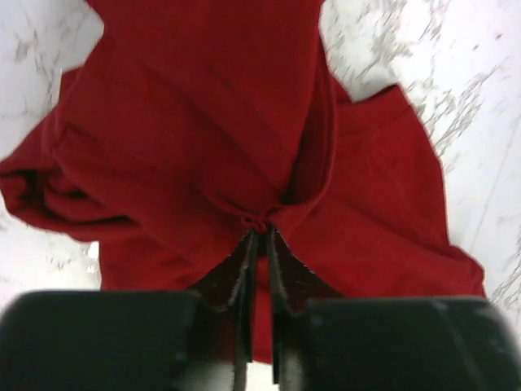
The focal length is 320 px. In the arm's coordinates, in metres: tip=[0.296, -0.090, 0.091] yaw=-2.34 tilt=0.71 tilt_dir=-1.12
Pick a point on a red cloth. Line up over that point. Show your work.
Red cloth: pixel (205, 124)
Where the gripper would land: (257, 231)
Gap right in the image ≈ -0.020 m
Gap up in the image ≈ 0.051 m
Image right, in the arm's axes = (cos(yaw), sin(yaw)) = (cos(-2.34), sin(-2.34)) = (-0.696, -0.718)
Image up, in the arm's axes = (-sin(yaw), cos(yaw)) = (0.718, -0.696)
Move = gap right · image right + gap up · image up = -0.020 · (-0.696, -0.718) + 0.051 · (0.718, -0.696) = (0.051, -0.021) m
New position = tip + move = (0.296, -0.090) + (0.051, -0.021) = (0.347, -0.111) m
Distance to move = √(0.051² + (-0.021)²) = 0.055 m
Lined up to begin with (within 0.02 m)? 0.055 ≥ 0.02, so no
